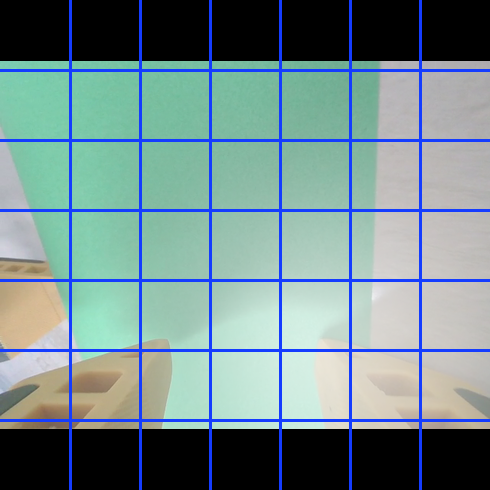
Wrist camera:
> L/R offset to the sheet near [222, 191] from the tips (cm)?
0.7 cm to the left
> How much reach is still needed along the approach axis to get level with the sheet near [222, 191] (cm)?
1.6 cm
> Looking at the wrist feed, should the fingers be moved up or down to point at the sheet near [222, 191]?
up
